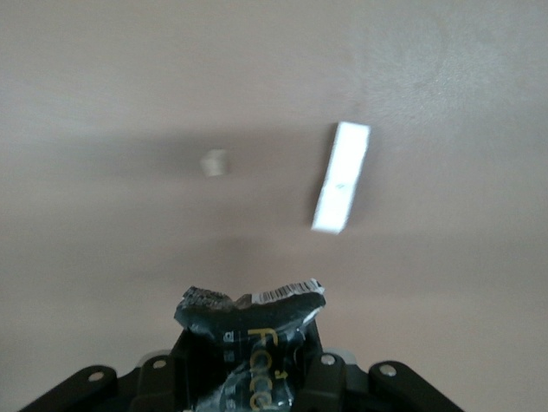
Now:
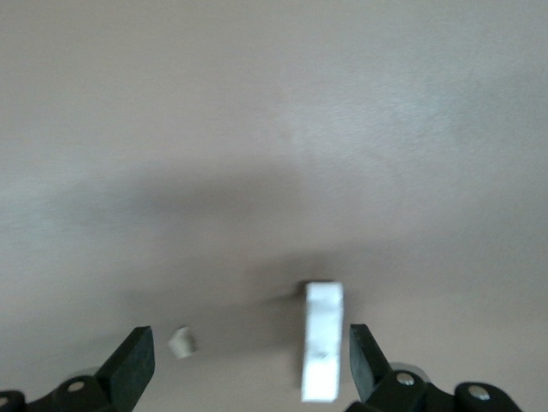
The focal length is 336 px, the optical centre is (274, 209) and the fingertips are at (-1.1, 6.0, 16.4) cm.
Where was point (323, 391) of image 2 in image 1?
[333, 221]
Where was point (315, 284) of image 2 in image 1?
[346, 123]
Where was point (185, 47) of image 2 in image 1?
out of view
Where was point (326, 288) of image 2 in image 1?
[356, 127]
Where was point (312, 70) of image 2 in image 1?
out of view
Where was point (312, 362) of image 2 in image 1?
[330, 191]
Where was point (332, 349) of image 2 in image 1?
[350, 181]
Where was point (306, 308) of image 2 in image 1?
[334, 142]
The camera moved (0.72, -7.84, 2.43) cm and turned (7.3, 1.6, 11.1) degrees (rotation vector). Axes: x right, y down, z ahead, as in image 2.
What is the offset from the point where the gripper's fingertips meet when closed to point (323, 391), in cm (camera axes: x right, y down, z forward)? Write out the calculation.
Match in image 1: (333, 221)
Lens distortion: small
Corrected for the turn = (333, 221) rotated by (-7.3, -1.6, -11.1) degrees = (329, 253)
Parallax in y = 253 − 391 = -138 px
Pixels from centre = 253 − 209 = 44 px
Depth = (focal length × move down − pixels from centre × move ahead) ÷ parallax = (336 × (-7.84) − 44 × 2.43) ÷ (-138) = (-2634.24 − 106.92) ÷ (-138) = -2741.16 ÷ (-138) = 19.9 cm
Right of the camera = (x − centre x) × depth ÷ focal length = (323 − 274) × 19.9 ÷ 336 = 2.9 cm
Down from the camera = (y − centre y) × depth ÷ focal length = (391 − 209) × 19.9 ÷ 336 = 10.8 cm
From the fingertips = (right, down, depth) − fingertips = (2.9, 10.8, 19.9) − (-1.1, 6.0, 16.4) = (4.0, 4.8, 3.5) cm
Between the fingers? no
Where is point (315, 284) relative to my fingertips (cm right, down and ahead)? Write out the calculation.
Match in image 1: (346, 123)
Lens distortion: small
Corrected for the turn = (346, 123) rotated by (-7.3, -1.6, -11.1) degrees = (321, 157)
Parallax in y = 157 − 284 = -127 px
Pixels from centre = 157 − 209 = -52 px
Depth = (focal length × move down − pixels from centre × move ahead) ÷ parallax = (336 × (-7.84) − (-52) × 2.43) ÷ (-127) = (-2634.24 − (-126.36)) ÷ (-127) = -2507.88 ÷ (-127) = 19.7 cm
Right of the camera = (x − centre x) × depth ÷ focal length = (315 − 274) × 19.7 ÷ 336 = 2.4 cm
Down from the camera = (y − centre y) × depth ÷ focal length = (284 − 209) × 19.7 ÷ 336 = 4.4 cm
From the fingertips = (right, down, depth) − fingertips = (2.4, 4.4, 19.7) − (-1.1, 6.0, 16.4) = (3.5, -1.6, 3.3) cm
Between the fingers? no
